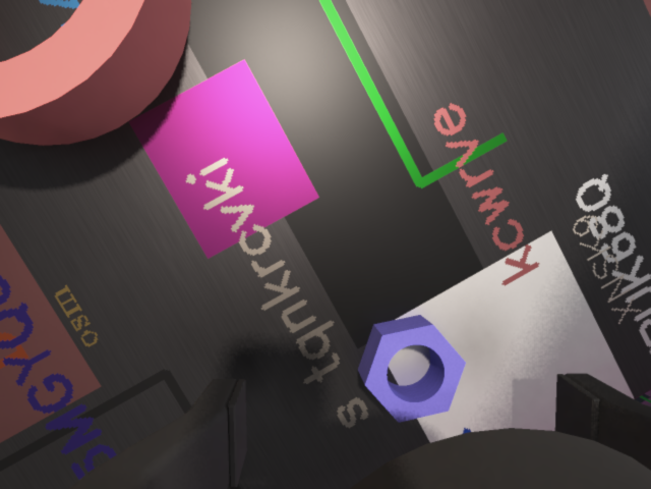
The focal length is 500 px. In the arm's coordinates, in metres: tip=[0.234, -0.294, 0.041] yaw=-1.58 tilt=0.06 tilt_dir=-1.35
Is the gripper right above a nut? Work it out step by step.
Nut: pixel (425, 389)
Spot straight below the gripper: (391, 394)
Error right in the picture ≈ 0.014 m
Error up in the picture ≈ -0.001 m
Picture right, in the arm's axes = (cos(yaw), sin(yaw)) = (cos(-1.58), sin(-1.58)) = (-0.009, -1.000)
Picture up, in the arm's axes = (-sin(yaw), cos(yaw)) = (1.000, -0.009)
Move = error right × picture right + error up × picture up = 0.014 × (-0.009, -1.000) + (-0.001) × (1.000, -0.009) = (-0.001, -0.014) m
Goal = tip + move = (0.234, -0.294) + (-0.001, -0.014) = (0.233, -0.308) m
Length of the move = √((-0.001)² + (-0.014)²) = 0.014 m
Lined up (within 0.02 m)? 0.014 < 0.02, so yes
